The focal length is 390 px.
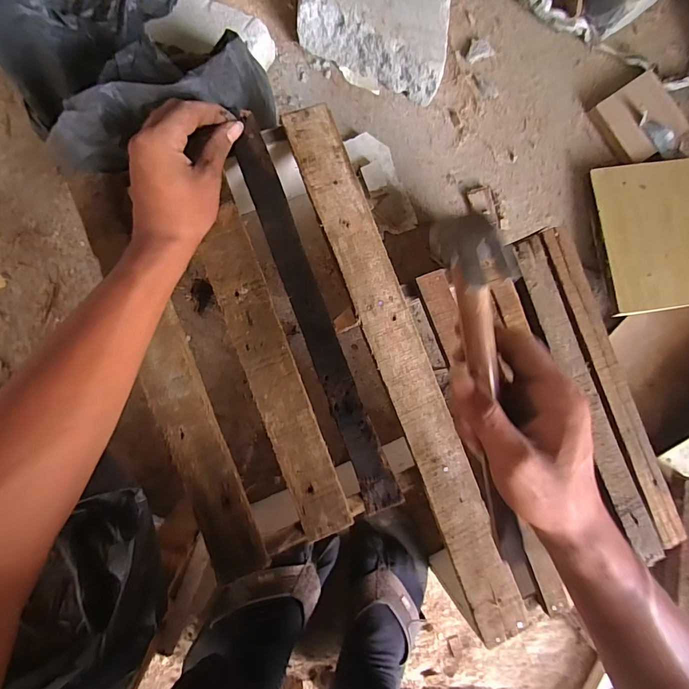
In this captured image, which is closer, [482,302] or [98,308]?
[482,302]

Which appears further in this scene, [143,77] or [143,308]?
[143,77]

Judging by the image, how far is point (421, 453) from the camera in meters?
0.380

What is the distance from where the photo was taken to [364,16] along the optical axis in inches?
19.76

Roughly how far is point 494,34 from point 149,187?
1.968 feet

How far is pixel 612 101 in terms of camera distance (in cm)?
60.8

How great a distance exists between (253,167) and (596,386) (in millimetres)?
417

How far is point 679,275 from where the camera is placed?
0.569 meters

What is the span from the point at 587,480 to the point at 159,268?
0.326m

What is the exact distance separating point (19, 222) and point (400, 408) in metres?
0.520

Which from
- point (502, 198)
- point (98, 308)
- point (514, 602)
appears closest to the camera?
point (98, 308)

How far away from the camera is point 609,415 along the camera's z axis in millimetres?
419

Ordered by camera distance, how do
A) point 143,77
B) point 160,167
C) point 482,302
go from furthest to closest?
point 143,77 → point 160,167 → point 482,302

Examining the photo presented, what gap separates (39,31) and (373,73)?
389 mm

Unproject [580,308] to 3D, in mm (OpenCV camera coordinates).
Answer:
(252, -39, 421)

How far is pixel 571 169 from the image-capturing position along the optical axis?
23.97 inches

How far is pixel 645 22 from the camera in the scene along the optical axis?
2.115ft

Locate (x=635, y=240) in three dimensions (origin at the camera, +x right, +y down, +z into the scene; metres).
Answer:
(0.430, -0.154, 0.580)

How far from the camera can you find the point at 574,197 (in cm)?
60.7

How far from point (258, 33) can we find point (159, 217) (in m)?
0.338

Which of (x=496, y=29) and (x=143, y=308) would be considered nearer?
(x=143, y=308)

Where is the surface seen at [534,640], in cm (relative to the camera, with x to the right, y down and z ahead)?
(27.3, 42.5, 56.5)

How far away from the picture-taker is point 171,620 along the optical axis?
45.9 centimetres
